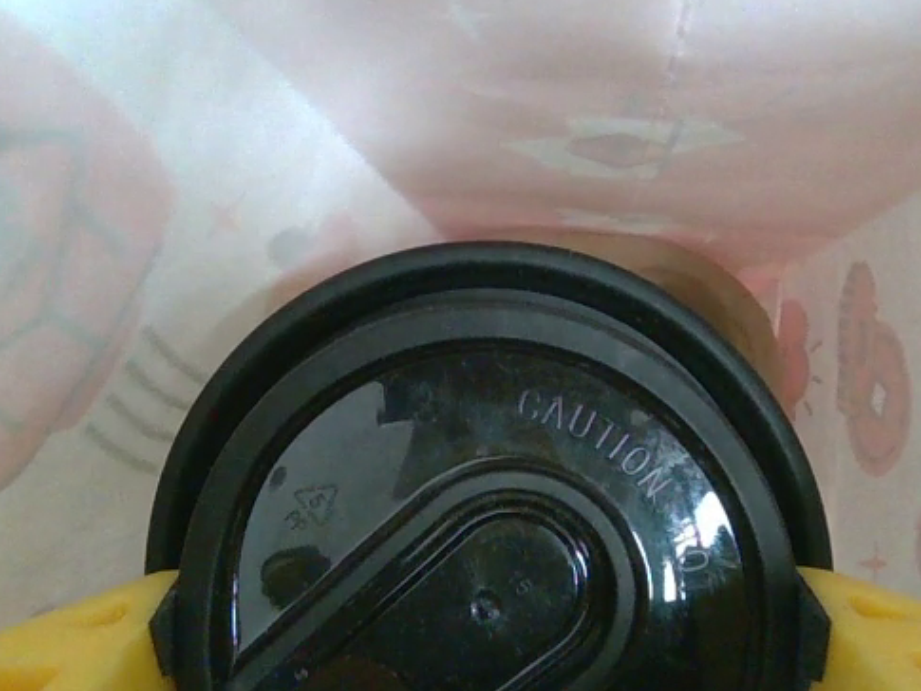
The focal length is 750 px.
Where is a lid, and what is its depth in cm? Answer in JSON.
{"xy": [469, 519], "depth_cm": 8.9}
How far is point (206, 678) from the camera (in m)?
0.084
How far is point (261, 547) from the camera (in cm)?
8.9
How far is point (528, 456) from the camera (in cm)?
9.0
